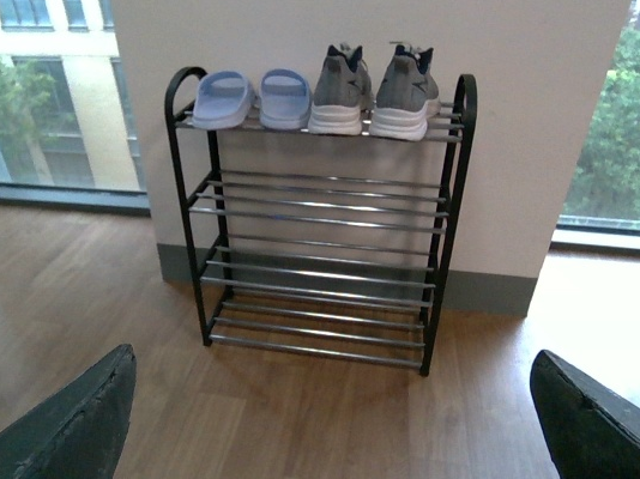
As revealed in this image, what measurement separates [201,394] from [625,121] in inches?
48.56

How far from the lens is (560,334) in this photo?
1.152m

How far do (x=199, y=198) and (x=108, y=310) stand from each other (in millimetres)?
434

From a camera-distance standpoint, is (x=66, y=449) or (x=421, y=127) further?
(x=421, y=127)

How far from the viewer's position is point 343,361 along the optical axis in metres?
1.070

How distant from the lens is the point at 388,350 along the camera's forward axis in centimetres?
110.4

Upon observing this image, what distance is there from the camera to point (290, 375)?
1032 mm

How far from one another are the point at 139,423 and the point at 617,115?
1353 millimetres

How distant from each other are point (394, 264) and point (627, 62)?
73.6cm

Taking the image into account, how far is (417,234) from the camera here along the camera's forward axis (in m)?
1.111

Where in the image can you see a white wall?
(536,105)

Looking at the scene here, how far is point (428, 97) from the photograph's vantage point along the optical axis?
795 millimetres

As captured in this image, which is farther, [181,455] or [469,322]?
[469,322]

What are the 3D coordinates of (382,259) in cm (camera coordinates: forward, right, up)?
(116.1, 15.1, -4.8)

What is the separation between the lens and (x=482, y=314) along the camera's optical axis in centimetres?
121.0

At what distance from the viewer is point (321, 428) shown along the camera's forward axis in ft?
3.027

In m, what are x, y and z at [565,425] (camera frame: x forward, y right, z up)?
(0.089, 0.045, -0.035)

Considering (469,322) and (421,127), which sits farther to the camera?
(469,322)
